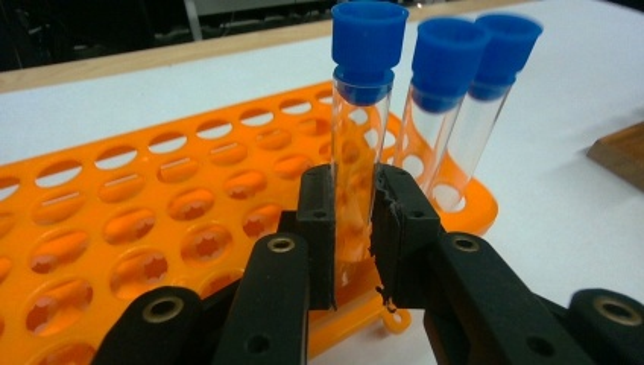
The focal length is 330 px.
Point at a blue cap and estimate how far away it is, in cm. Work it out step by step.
Position in the image: (453, 40)
Edge pixels: (413, 59), (476, 70)
Span in pixels = sqrt((476 - 413)^2 + (70 - 59)^2) = 64 px
Real span ≈ 1.5 cm
Depth = focal length * real span / span in pixels = 330 * 1.5 / 64 = 7.7 cm
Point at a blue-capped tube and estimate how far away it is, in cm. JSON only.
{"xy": [515, 32], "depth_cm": 8.5}
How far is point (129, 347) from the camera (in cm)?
5.0
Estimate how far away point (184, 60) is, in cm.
36.2
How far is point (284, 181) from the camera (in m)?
0.139
